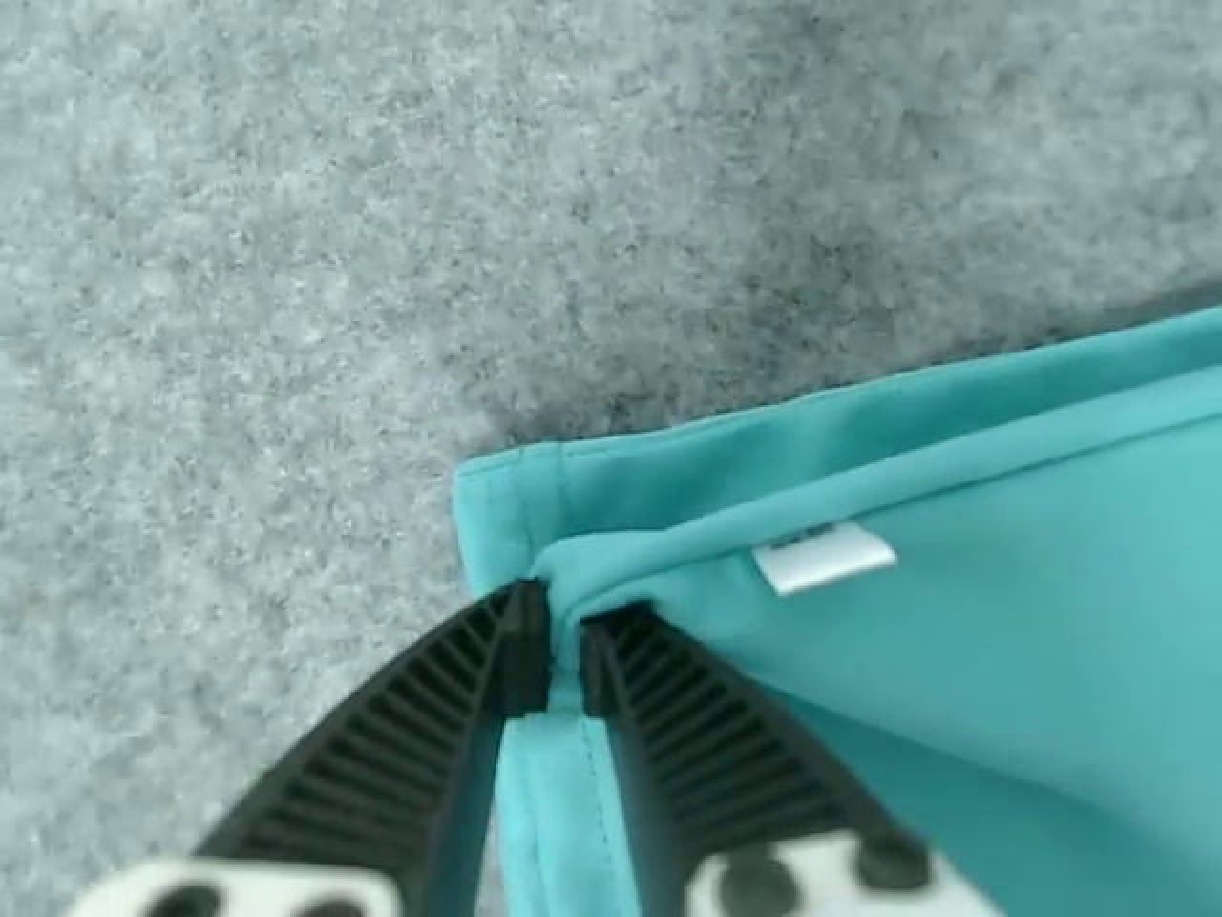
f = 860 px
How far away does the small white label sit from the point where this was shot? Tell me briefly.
The depth of the small white label is 12.0 cm.
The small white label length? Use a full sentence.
Along its longest axis, the small white label measures 1.8 cm.
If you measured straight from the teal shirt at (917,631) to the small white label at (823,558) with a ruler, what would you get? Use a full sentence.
The straight-line distance between the teal shirt and the small white label is 2.0 cm.
